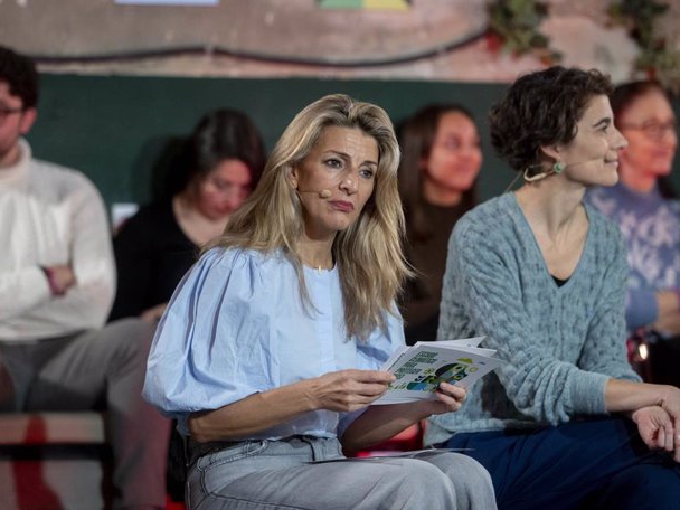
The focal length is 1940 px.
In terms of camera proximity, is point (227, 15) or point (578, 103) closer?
point (578, 103)

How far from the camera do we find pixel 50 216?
283 inches

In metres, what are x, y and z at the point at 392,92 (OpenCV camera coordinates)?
(0.21, -0.67, 8.00)

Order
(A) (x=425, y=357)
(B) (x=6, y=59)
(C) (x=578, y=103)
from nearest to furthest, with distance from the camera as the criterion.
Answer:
1. (A) (x=425, y=357)
2. (C) (x=578, y=103)
3. (B) (x=6, y=59)

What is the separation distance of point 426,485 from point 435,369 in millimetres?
312

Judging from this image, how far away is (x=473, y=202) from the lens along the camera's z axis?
801 centimetres

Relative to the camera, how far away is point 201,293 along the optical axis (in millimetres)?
3999

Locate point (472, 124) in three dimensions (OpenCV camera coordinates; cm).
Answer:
(55, -54, 801)

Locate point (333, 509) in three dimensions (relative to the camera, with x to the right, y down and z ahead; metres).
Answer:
(-0.01, 0.49, 3.76)

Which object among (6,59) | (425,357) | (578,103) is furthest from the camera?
(6,59)

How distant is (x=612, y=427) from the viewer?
451 centimetres

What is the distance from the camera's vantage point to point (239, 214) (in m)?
4.24

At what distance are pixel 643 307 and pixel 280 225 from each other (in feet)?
13.4

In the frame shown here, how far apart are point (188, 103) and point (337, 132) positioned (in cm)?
357

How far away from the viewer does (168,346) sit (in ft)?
12.9

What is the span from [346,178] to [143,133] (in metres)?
3.60

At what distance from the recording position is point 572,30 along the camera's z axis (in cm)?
823

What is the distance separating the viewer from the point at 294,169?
4260 millimetres

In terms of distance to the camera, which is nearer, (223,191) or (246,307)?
(246,307)

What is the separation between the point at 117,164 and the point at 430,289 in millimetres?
1327

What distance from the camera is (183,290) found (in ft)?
13.2

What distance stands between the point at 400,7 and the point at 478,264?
347 centimetres

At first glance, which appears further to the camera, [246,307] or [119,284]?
[119,284]
